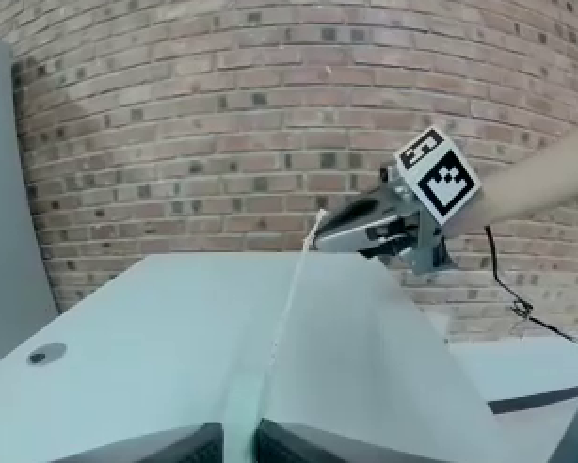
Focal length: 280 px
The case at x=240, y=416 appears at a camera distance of 98 millimetres.
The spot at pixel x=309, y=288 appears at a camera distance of 527 millimetres.
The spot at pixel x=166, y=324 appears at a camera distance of 382 millimetres.
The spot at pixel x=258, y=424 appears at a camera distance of 97 millimetres.
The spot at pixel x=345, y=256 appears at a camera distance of 721 millimetres.
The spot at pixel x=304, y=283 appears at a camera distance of 549 millimetres.
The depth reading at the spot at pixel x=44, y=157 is 774 millimetres.
